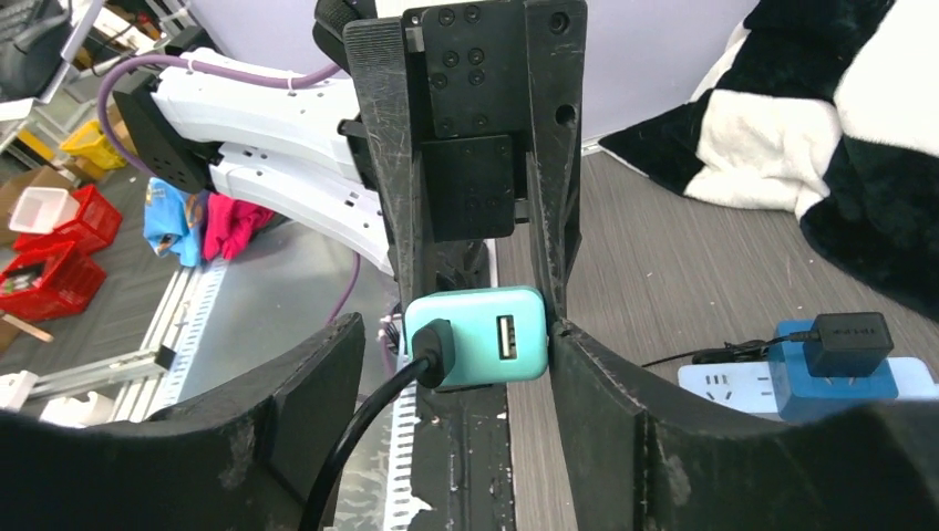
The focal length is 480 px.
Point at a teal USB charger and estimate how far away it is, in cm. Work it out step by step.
Position in the image: (494, 315)
Edges: (472, 289), (480, 384)
Size in the image = sqrt((480 - 472)**2 + (384 - 289)**2) = 95 px
Real size ~ 2.7 cm
Depth = focal length * real size / size in the image = 480 * 2.7 / 95 = 13.6 cm
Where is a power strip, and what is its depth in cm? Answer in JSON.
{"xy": [734, 384], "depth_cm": 39.7}
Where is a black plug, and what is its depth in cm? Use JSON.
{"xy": [849, 349], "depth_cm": 28.9}
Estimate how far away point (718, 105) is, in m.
0.51
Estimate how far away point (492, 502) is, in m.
0.43
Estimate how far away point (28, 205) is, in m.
2.71
